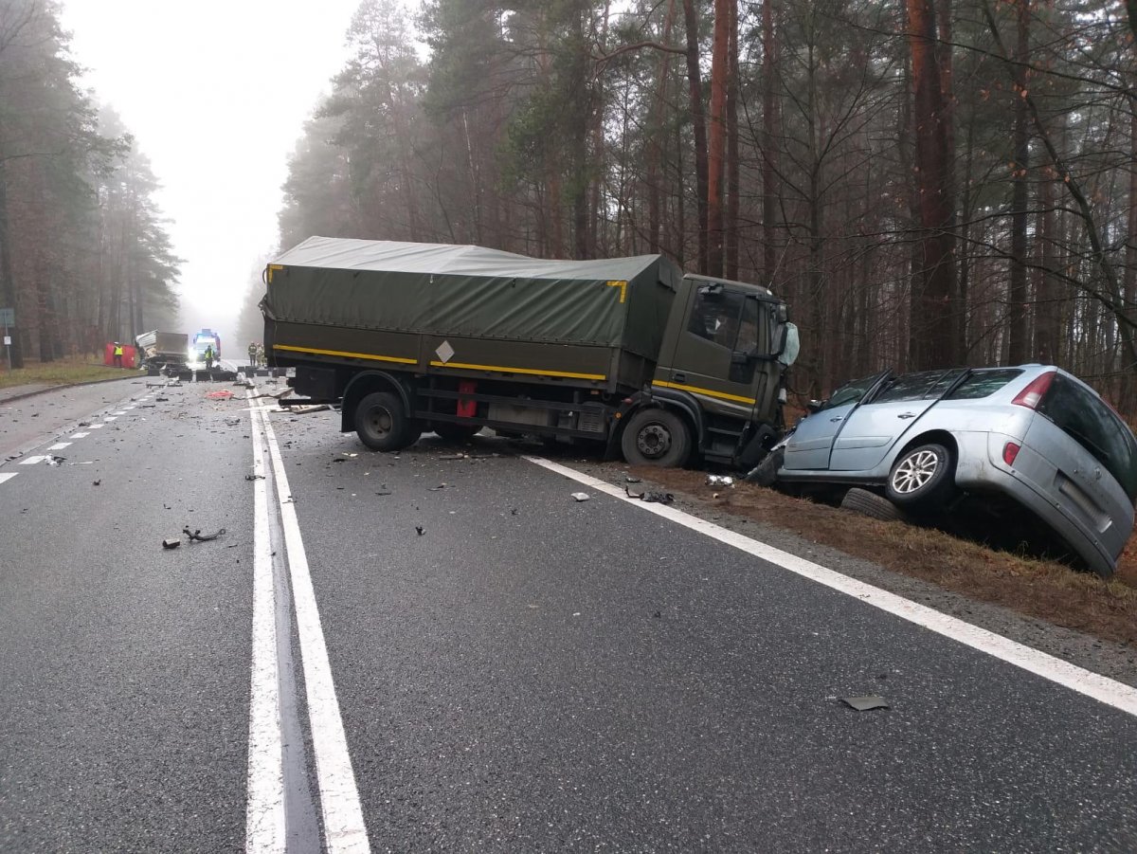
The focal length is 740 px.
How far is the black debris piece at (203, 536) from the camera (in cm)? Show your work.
Edge pixels: (182, 532), (224, 534)
Physical size ≈ 36.5 cm
Size in the image = sqrt((224 - 182)^2 + (534 - 532)^2) = 42 px
Distance = focal length * physical size / size in the image = 740 * 36.5 / 42 = 643.1 cm
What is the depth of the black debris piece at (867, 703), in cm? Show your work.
Edge pixels: (841, 703), (886, 701)
Physical size ≈ 19.7 cm
Size in the image = sqrt((886 - 841)^2 + (703 - 701)^2) = 45 px
Distance = focal length * physical size / size in the image = 740 * 19.7 / 45 = 324.0 cm
